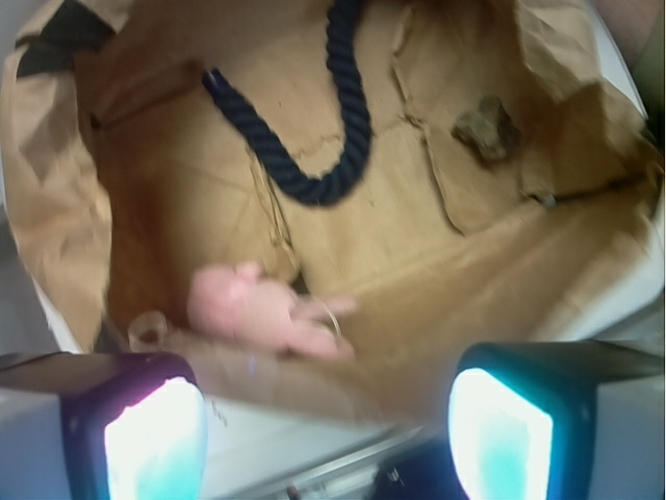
The real-world distance between the surface at <274, 325> and the surface at <325, 115> is approximately 14.2cm.
From the viewpoint of this photo, the surface at <325, 115> is 22.3cm away.
From the lens, the surface at <32, 305> is about 29.2cm away.
The surface at <485, 78> sits 21.7cm from the camera.
The camera sees the surface at <263, 65> at a depth of 22.1cm.
Out of the surface at <500, 191> and the surface at <274, 325>, the one further from the camera is the surface at <500, 191>.
From the lens, the surface at <23, 242> is about 12.5cm away.
The surface at <500, 191> and the surface at <32, 305> sit about 39.3cm from each other.
